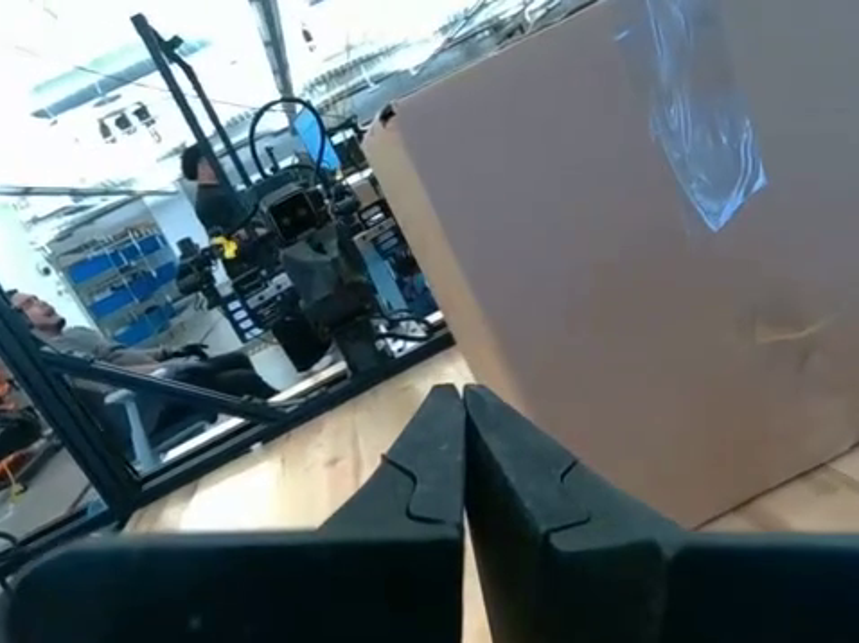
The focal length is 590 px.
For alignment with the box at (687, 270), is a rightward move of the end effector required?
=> Yes
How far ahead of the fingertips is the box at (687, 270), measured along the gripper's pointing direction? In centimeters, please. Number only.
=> 16.6
